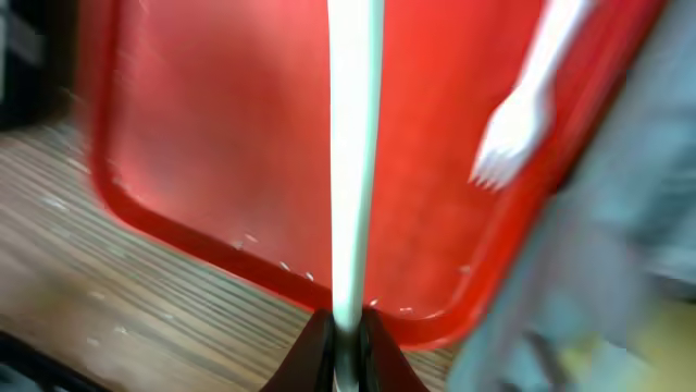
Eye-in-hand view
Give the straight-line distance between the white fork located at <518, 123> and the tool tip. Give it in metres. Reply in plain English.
Around 0.154 meters to the white fork located at <518, 123>.

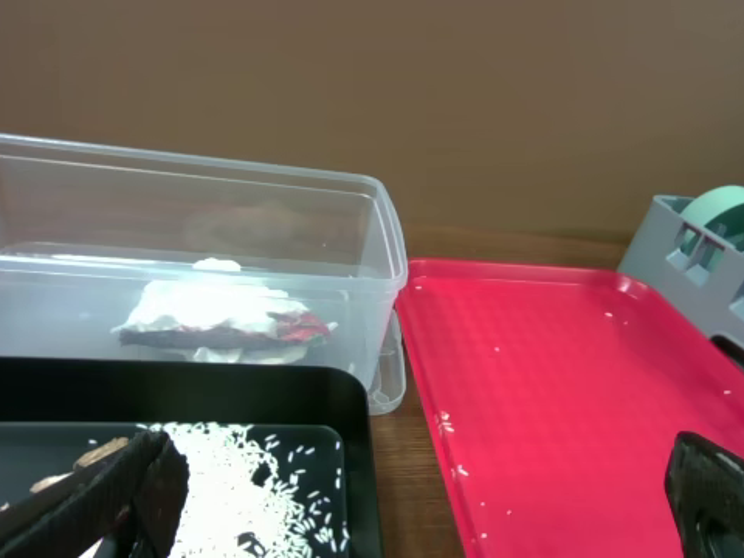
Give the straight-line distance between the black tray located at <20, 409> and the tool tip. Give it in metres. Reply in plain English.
Around 0.292 meters to the black tray located at <20, 409>.

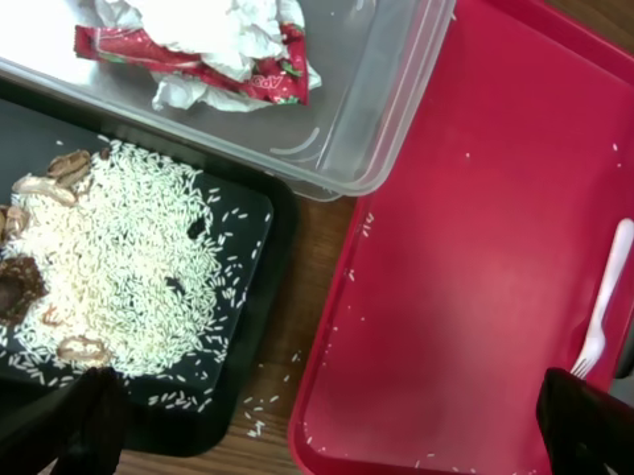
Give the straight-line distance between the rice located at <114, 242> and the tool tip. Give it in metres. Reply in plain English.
Around 0.230 meters to the rice located at <114, 242>.

